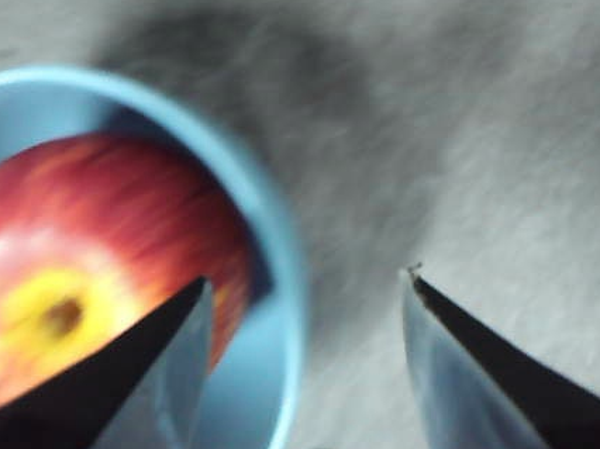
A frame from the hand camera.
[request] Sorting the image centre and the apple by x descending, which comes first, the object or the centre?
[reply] The centre
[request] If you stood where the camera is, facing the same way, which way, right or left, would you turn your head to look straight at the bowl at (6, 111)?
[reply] Left
